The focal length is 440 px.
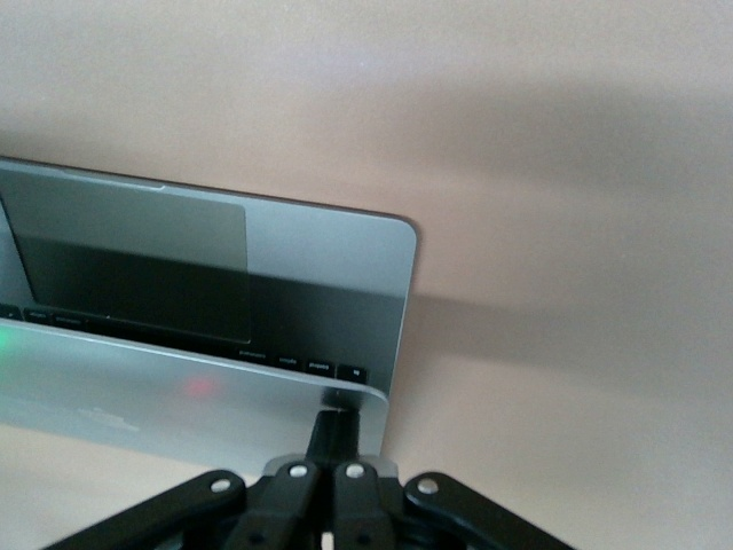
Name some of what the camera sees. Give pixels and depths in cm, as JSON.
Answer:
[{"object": "trackpad", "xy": [127, 246], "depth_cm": 23.6}]

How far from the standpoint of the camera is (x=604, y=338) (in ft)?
0.760

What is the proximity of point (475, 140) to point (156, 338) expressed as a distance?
8.36 inches

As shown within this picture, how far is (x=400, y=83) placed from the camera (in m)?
0.186

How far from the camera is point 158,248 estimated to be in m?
0.234

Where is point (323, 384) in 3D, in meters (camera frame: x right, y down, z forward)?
(-0.017, 0.039, 0.162)

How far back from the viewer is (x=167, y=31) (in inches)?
7.43

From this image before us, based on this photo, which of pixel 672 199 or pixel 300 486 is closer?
pixel 300 486

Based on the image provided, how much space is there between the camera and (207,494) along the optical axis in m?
0.105

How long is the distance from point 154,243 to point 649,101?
0.785 feet

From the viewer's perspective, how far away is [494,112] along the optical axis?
18.7cm

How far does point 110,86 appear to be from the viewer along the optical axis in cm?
20.3

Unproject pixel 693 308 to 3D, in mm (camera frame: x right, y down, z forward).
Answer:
(160, 16, 217)

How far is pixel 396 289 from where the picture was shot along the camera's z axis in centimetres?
22.6

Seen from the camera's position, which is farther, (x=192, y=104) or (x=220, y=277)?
(x=220, y=277)

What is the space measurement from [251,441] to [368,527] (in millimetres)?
128

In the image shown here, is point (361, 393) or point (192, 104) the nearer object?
point (361, 393)
